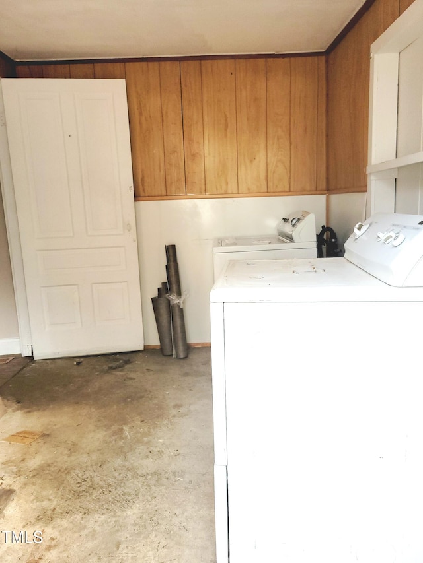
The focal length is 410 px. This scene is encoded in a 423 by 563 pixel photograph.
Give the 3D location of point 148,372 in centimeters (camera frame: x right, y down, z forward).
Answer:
(-45, 65, 290)

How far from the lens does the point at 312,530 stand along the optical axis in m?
1.18

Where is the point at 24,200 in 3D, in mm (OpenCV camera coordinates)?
(-1385, -596, 3008)

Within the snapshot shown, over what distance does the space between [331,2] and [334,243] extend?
1.41m

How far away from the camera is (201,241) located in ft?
10.7

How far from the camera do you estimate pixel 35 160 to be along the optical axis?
2986 mm

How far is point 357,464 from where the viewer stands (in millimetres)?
1138

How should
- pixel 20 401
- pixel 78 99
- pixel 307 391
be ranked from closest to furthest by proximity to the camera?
pixel 307 391
pixel 20 401
pixel 78 99

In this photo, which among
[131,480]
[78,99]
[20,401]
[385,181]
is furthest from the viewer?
[78,99]

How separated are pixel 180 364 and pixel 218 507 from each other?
73.0 inches

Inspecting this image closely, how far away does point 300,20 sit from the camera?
8.20 feet

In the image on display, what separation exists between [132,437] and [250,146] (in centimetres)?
226

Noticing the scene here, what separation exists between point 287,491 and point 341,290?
0.60m

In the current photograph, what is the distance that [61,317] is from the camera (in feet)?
10.4

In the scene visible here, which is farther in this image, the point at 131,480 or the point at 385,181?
the point at 385,181

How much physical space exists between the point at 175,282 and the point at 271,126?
4.65 ft

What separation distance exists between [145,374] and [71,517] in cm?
133

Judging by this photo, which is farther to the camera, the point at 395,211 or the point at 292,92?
the point at 292,92

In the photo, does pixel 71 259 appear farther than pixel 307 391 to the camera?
Yes

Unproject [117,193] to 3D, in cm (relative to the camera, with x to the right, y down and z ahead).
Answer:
(-71, -67, 309)

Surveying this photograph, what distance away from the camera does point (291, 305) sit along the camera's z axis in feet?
3.57

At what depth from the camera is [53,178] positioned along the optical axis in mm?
3025

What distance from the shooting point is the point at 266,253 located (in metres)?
2.48
